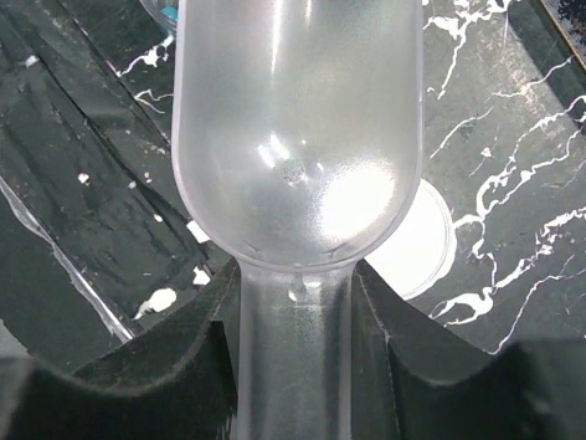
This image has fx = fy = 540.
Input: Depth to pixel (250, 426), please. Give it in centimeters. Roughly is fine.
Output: 12 centimeters.
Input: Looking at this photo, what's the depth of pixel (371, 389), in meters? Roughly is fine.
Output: 0.08 meters.
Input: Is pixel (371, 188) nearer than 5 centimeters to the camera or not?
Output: No.
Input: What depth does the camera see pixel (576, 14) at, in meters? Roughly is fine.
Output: 0.32 meters.
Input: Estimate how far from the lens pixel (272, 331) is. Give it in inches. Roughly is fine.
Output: 5 inches.
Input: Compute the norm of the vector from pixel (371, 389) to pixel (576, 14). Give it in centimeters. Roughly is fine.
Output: 33 centimeters.
